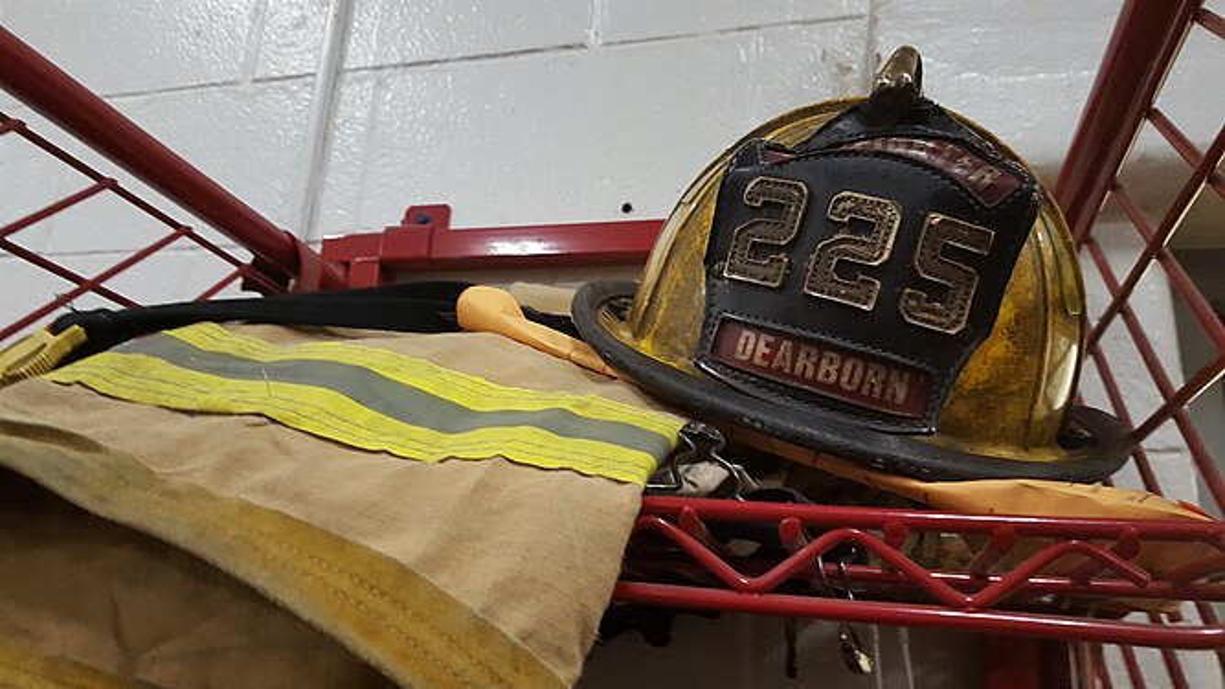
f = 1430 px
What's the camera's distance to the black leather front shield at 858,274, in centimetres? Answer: 73.5 centimetres
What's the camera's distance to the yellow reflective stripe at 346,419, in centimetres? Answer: 69.5 centimetres
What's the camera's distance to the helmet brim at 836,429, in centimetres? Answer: 71.8 centimetres
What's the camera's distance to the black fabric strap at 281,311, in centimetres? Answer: 86.8 centimetres
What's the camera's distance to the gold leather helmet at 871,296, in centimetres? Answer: 73.1 centimetres
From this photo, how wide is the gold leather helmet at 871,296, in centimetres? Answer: 26.2 centimetres
